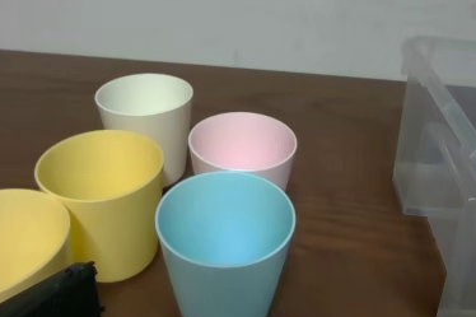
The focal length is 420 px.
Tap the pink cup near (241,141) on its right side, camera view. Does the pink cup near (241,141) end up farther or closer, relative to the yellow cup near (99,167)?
closer

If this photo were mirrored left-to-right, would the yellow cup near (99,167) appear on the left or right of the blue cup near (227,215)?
right

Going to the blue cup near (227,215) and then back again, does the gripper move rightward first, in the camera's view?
no

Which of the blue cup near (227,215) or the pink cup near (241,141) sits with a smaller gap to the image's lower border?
the blue cup

